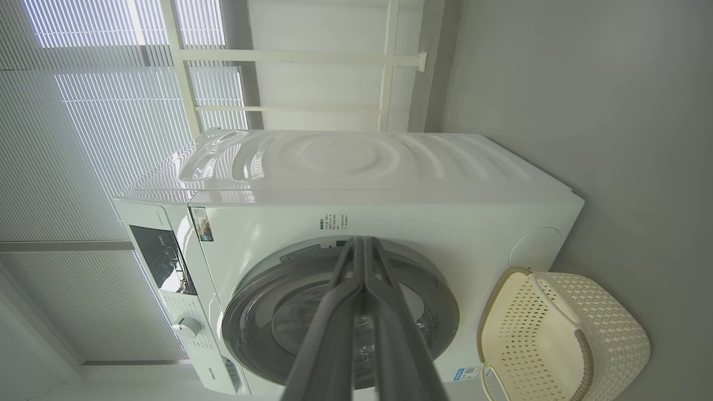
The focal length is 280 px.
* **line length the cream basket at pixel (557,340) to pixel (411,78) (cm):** 119.5
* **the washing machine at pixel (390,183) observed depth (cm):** 52.9
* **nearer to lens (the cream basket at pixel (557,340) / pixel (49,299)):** cream basket at pixel (557,340)
